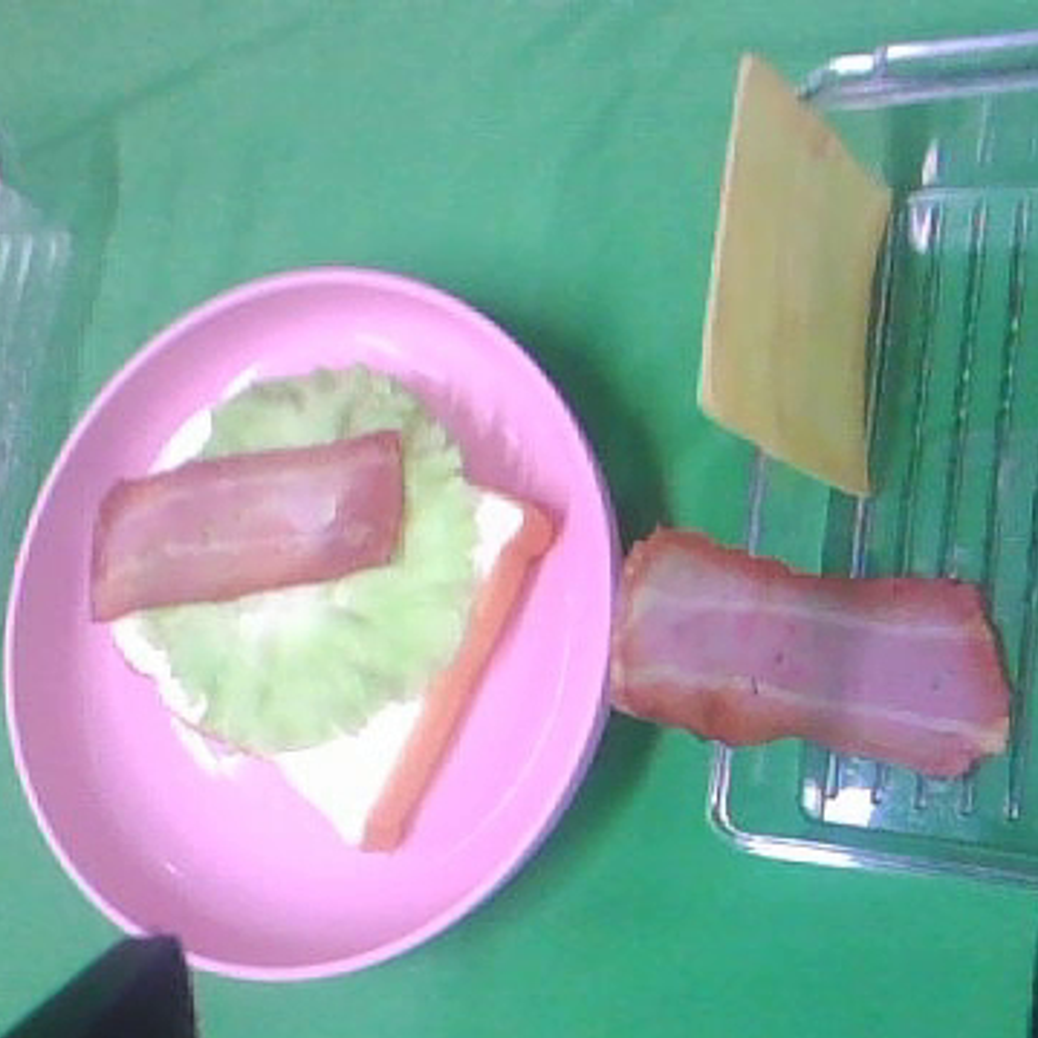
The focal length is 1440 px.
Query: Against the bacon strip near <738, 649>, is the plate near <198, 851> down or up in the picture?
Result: down
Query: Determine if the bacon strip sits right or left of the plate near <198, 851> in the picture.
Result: right
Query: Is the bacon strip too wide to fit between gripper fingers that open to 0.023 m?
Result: yep
